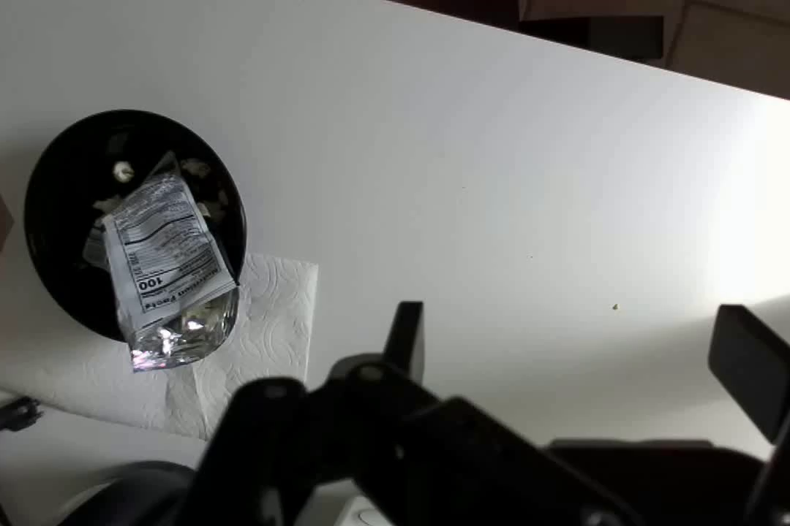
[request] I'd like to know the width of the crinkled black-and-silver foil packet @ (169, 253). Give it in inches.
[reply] 3.3 inches.
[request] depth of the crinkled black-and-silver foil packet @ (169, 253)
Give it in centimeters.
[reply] 41.6 centimeters.
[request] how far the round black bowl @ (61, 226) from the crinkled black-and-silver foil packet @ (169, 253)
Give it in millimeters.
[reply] 121 millimeters.
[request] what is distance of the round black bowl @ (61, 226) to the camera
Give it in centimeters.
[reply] 45.4 centimeters.
